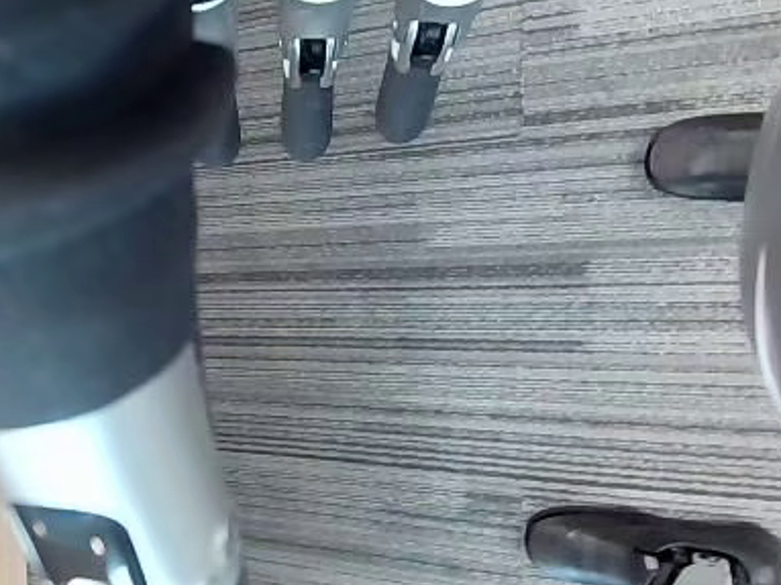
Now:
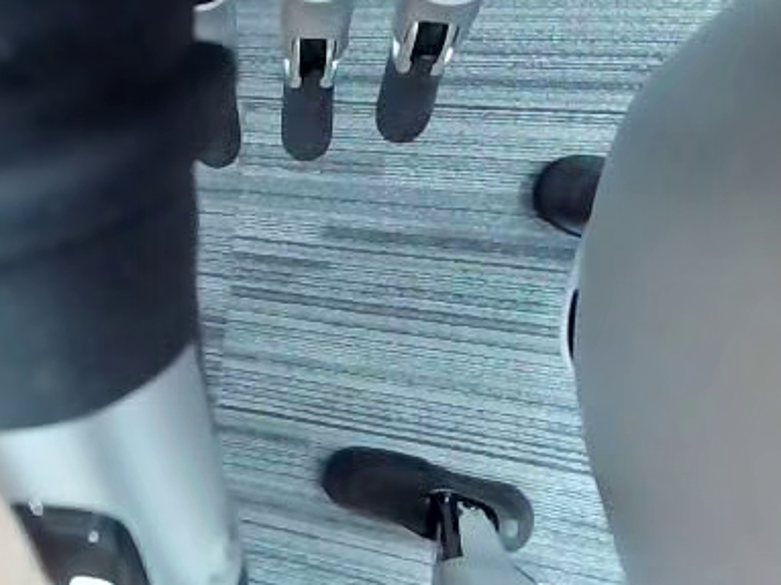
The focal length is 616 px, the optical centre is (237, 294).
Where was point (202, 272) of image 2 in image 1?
hidden
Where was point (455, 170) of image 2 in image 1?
[246, 215]
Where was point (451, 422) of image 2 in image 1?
[278, 432]
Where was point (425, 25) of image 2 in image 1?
on the gripper
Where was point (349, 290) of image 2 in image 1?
hidden
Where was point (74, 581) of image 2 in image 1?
on the gripper
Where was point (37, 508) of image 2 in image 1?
on the gripper
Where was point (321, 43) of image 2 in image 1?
on the gripper
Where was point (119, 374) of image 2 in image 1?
on the gripper
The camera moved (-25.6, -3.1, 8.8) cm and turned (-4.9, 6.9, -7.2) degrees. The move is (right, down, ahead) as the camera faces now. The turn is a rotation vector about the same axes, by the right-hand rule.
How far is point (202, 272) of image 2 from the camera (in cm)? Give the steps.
Same point in image 1: hidden, so can't triangulate
Estimated depth ≈ 65.2 cm
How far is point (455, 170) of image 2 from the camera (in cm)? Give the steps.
Same point in image 1: (246, 215)
Lens distortion: small
Corrected for the turn = (246, 215) rotated by (4.9, -6.9, 7.2) degrees = (185, 157)
Disparity in x = 185 − 455 = -270 px
Pixels from centre = 185 − 237 = -52 px
Depth = (focal length × move right − pixels from centre × move ahead) ÷ disparity = (616 × (-25.6) − (-52) × 8.8) ÷ (-270) = (-15769.6 − (-457.6)) ÷ (-270) = -15312 ÷ (-270) = 56.7 cm
